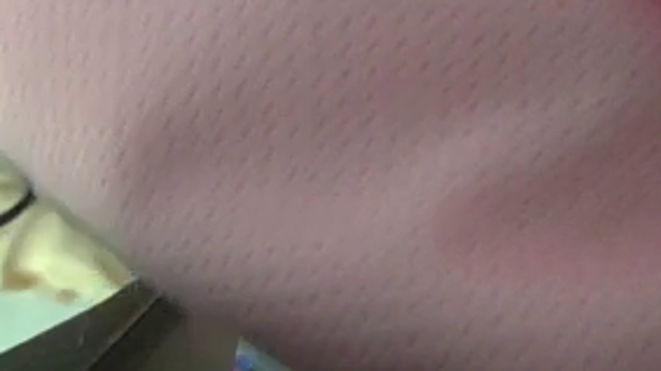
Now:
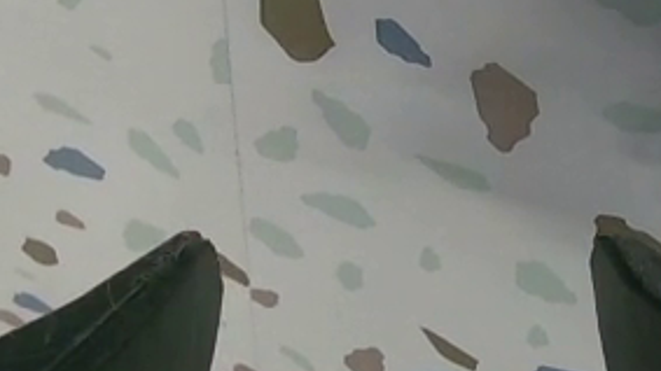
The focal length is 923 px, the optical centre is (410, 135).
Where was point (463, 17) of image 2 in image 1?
out of view
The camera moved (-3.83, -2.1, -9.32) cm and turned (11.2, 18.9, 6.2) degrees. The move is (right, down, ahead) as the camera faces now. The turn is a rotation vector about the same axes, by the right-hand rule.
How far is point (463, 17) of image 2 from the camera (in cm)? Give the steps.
Match in image 1: out of view, so can't triangulate
Depth: about 15.2 cm
